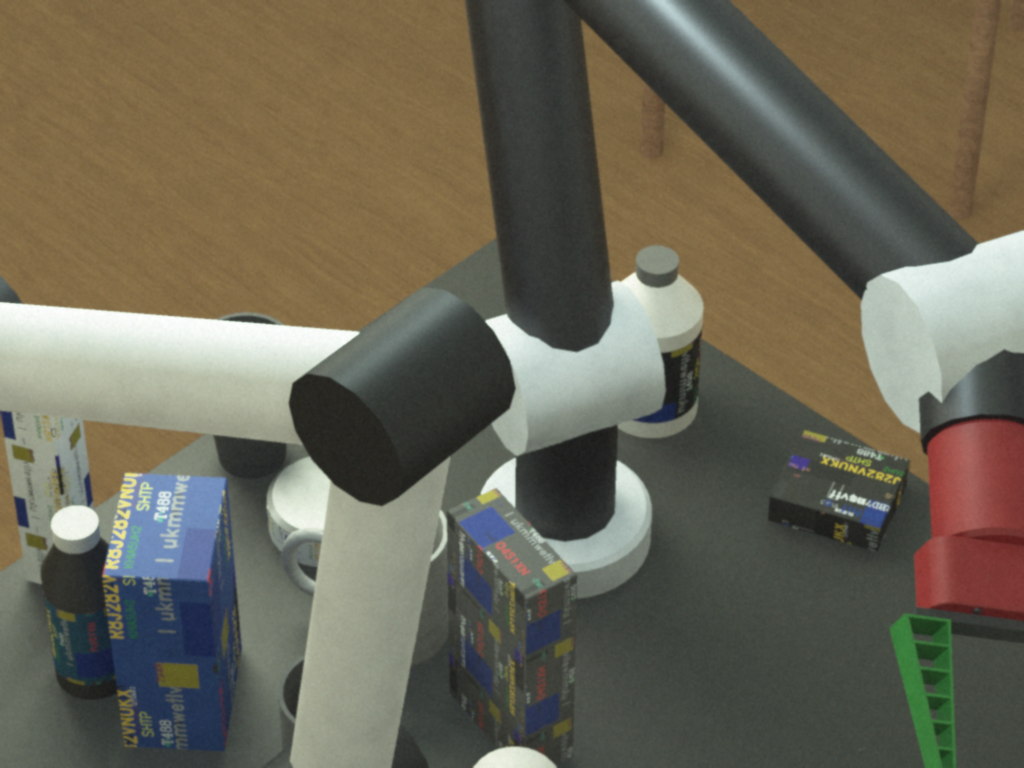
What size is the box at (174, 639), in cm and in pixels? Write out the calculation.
Real span: about 18.7 cm
Endpoints: (160, 475), (184, 748)
Span in the image = sqrt((184 - 160)^2 + (748 - 475)^2) = 274 px
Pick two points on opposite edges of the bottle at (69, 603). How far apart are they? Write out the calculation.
Real span: about 4.1 cm
Endpoints: (45, 605), (105, 601)
Span in the image = sqrt((105 - 45)^2 + (605 - 601)^2) = 60 px
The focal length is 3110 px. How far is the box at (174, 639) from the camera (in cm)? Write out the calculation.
Distance from the camera = focal length * real span / span in the image = 3110 * 18.7 / 274 = 212.3 cm
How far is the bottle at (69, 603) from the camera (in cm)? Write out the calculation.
Distance from the camera = focal length * real span / span in the image = 3110 * 4.1 / 60 = 212.5 cm
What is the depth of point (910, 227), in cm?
173.7
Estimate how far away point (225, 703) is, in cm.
202.9
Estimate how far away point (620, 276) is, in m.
3.611
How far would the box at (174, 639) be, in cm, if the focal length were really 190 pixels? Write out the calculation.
Distance from the camera = focal length * real span / span in the image = 190 * 18.7 / 274 = 13.0 cm
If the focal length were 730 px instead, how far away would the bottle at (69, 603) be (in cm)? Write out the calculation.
Distance from the camera = focal length * real span / span in the image = 730 * 4.1 / 60 = 49.9 cm
